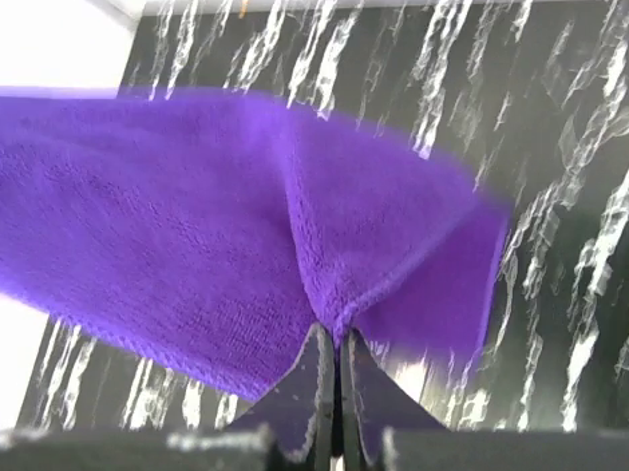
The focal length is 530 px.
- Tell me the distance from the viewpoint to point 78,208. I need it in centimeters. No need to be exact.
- 19 cm
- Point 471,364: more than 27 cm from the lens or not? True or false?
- True
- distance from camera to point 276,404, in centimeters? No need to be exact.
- 9 cm
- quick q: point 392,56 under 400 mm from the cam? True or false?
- False
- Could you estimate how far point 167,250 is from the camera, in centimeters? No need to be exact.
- 18 cm
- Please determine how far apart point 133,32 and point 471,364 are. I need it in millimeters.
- 723 mm
